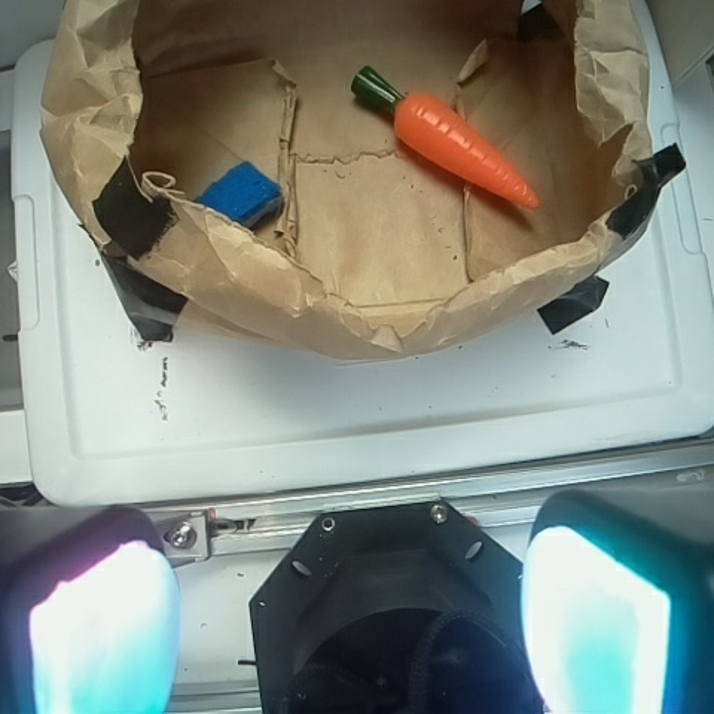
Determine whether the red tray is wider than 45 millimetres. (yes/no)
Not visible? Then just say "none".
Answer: none
Locate a carrot and estimate the distance from the camera (mm). Not visible? Then just say "none".
Answer: (463,145), 263 millimetres
